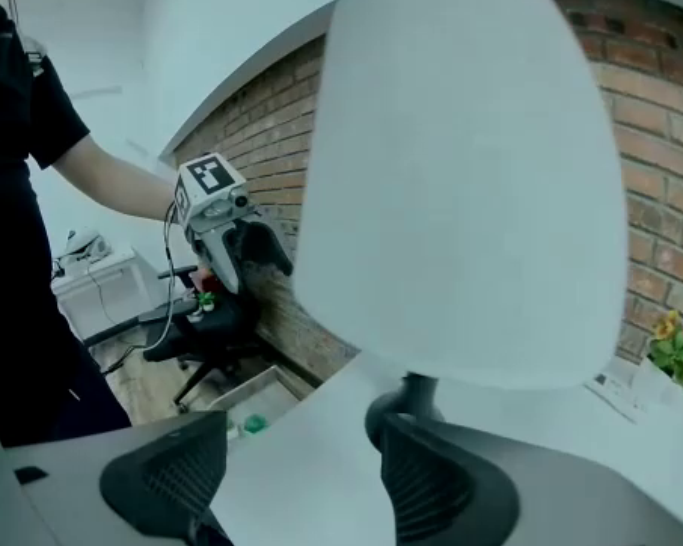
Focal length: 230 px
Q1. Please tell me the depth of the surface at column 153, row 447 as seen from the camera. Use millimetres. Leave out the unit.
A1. 35

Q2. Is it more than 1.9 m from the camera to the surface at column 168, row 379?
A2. no

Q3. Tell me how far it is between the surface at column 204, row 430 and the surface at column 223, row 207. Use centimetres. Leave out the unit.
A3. 28

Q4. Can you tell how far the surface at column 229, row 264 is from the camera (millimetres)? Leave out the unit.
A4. 253

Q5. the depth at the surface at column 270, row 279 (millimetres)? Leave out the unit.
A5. 1100

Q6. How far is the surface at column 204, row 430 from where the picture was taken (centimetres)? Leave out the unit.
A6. 6

